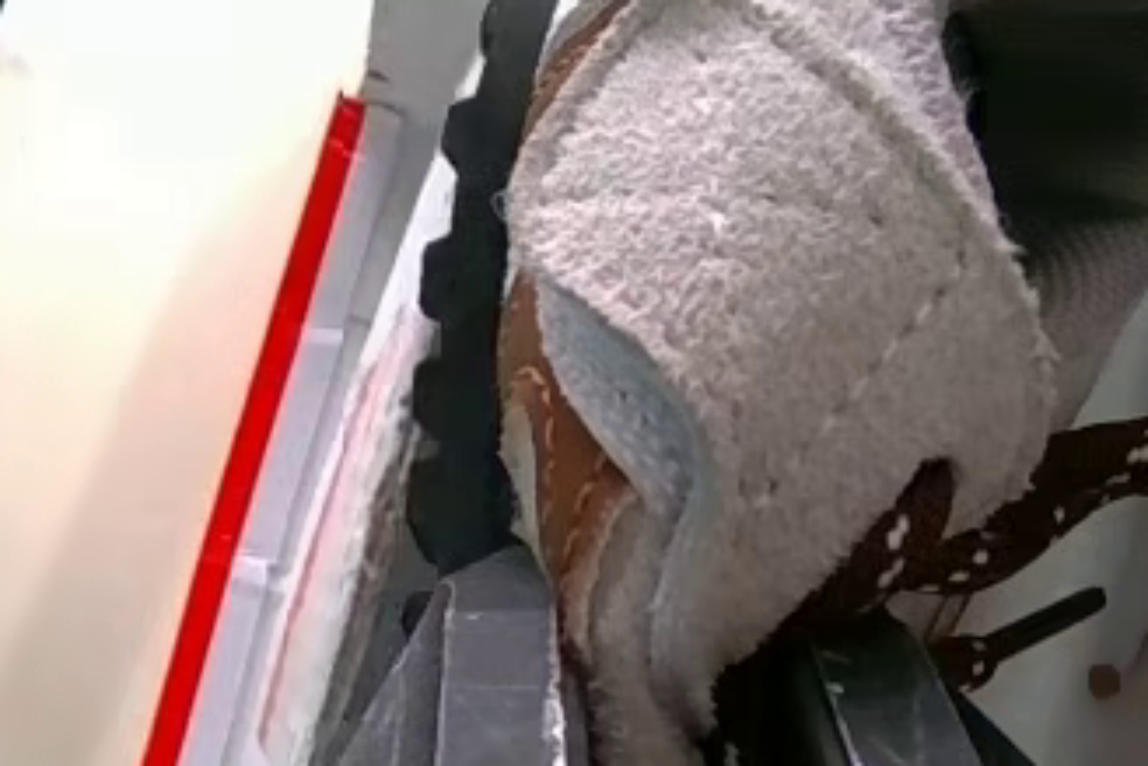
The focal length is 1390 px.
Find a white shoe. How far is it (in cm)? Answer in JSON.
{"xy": [848, 243], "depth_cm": 6.9}
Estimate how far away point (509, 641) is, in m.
0.075
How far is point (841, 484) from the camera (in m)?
0.071
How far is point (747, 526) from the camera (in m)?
0.070
